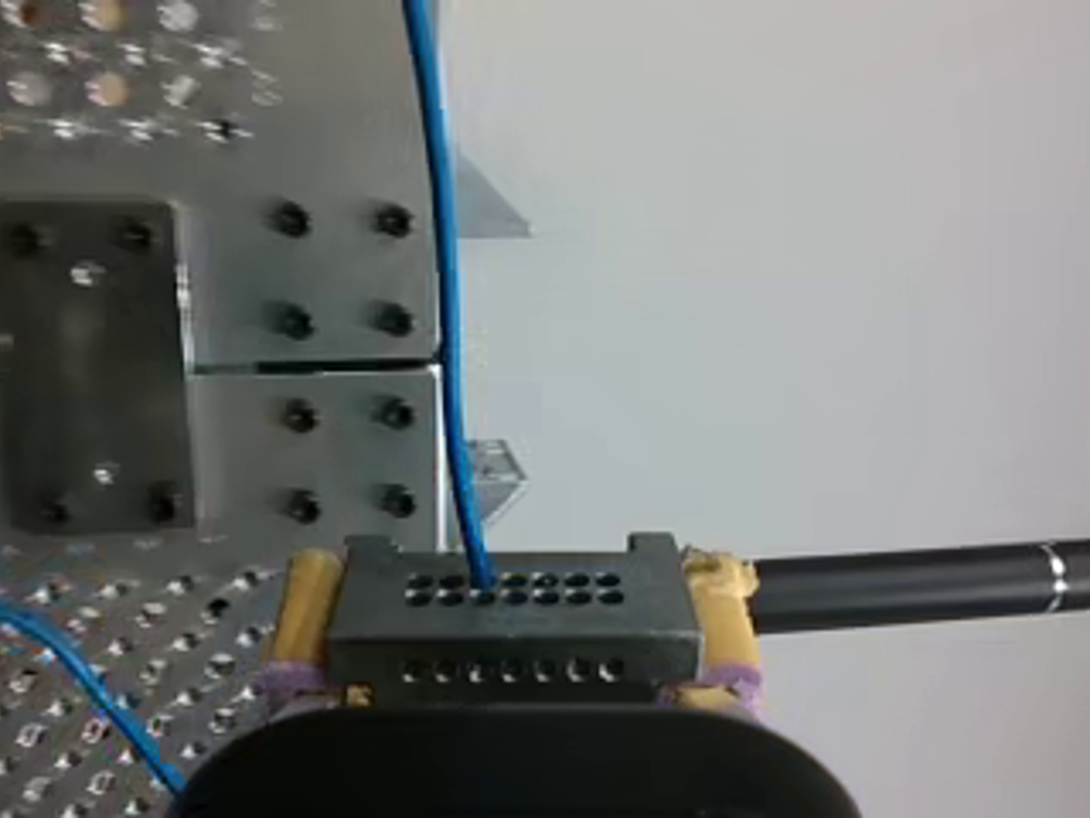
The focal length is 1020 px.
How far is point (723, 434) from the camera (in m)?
0.387
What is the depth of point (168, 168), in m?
0.294
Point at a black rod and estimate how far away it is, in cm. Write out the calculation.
Position in the image: (969, 577)
Edges: (984, 548), (989, 616)
Span in pixels = √((989 − 984)² + (616 − 548)²) = 68 px
Physical span ≈ 2.7 cm
Distance = focal length × physical span / span in pixels = 1020 × 2.7 / 68 = 40.5 cm
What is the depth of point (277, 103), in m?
0.294
